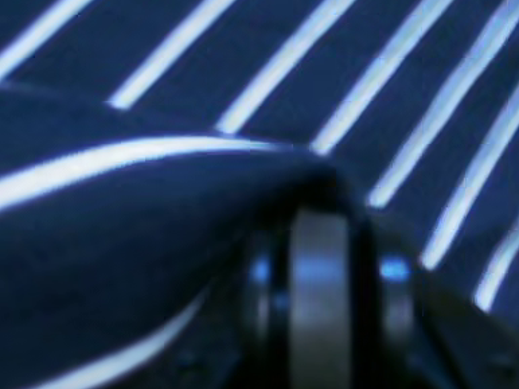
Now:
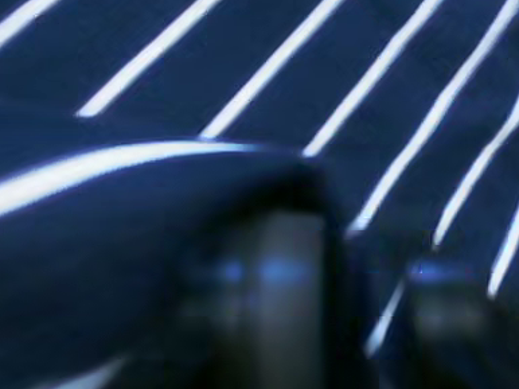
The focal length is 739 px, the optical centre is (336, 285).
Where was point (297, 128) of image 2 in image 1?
[372, 40]
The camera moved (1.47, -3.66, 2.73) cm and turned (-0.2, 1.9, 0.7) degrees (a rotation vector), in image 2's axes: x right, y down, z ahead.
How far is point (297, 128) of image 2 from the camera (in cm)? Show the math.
In image 1: (372, 40)
Lens distortion: small
Without the rotation = (372, 40) rotated by (0.2, -1.9, -0.7) degrees = (344, 37)
Shift in y = 37 - 128 = -91 px
Pixels from centre = 37 - 285 = -248 px
Depth = (focal length · move down - pixels from centre · move ahead) / shift = (739 · (-3.66) - (-248) · 2.73) / (-91) = (-2704.74 - (-677.04)) / (-91) = -2027.7 / (-91) = 22.3 cm
